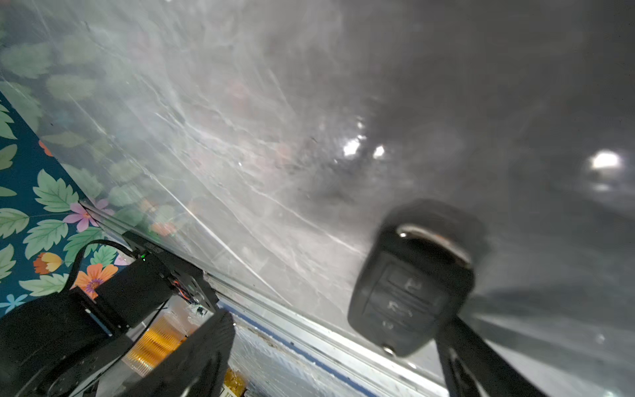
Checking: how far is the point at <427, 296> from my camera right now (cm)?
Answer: 7.5 centimeters
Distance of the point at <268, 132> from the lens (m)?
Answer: 0.090 meters
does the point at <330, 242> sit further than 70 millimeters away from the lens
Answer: yes
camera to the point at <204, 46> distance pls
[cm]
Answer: 8.4 centimeters
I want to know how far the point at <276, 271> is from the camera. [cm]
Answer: 15.5 centimeters
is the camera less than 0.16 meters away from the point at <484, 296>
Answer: yes
